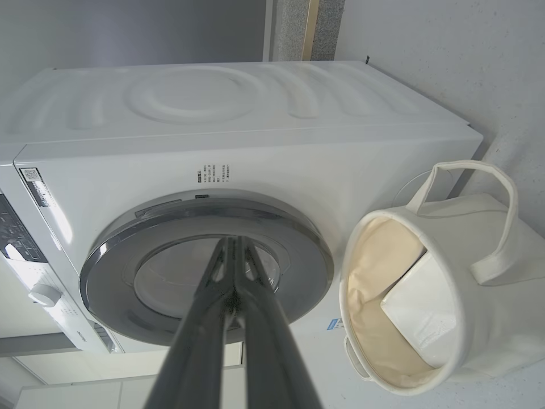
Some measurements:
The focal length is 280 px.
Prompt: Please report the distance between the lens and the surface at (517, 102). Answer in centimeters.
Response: about 46.6 cm

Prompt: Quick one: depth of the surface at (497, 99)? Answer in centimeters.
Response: about 49.4 cm

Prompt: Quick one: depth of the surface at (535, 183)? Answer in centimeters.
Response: about 45.1 cm

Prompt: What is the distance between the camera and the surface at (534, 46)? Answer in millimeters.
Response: about 433 mm

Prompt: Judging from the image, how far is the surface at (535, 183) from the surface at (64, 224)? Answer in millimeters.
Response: about 722 mm

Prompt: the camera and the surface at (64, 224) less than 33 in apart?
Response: yep

